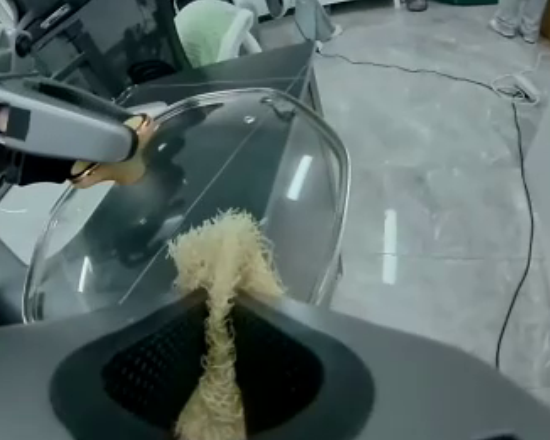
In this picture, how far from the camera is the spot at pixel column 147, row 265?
It's roughly 6.9in from the lens.
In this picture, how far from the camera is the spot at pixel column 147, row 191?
It's roughly 8.6in from the lens.
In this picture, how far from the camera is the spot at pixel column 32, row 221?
It's roughly 15.3in from the lens.
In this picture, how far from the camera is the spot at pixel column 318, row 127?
It's roughly 7.9in from the lens.
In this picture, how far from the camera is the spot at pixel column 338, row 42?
It's roughly 72.5in from the lens.
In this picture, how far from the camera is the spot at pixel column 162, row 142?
It's roughly 10.1in from the lens.
